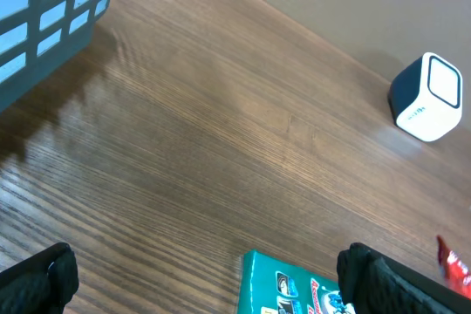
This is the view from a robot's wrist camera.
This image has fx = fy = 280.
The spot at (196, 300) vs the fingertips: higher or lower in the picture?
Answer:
The spot at (196, 300) is lower in the picture.
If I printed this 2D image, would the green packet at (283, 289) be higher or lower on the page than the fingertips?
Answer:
The green packet at (283, 289) is lower in the 2D image.
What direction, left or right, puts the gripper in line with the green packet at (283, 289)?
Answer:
It's right for the green packet at (283, 289).
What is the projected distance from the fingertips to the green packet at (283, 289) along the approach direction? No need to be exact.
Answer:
Roughly 0.07 m.
